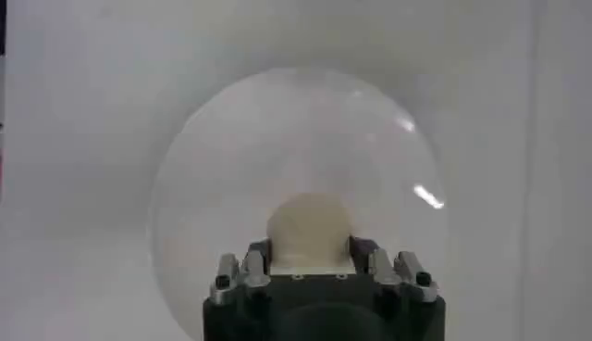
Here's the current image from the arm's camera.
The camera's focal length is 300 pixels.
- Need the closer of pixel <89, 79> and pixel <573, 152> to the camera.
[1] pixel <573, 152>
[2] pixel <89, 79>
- [2] pixel <89, 79>
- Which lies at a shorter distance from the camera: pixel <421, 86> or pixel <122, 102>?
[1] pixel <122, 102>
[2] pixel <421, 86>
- [1] pixel <122, 102>
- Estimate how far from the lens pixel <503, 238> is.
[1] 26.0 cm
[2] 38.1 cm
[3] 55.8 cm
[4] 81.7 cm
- [2] 38.1 cm
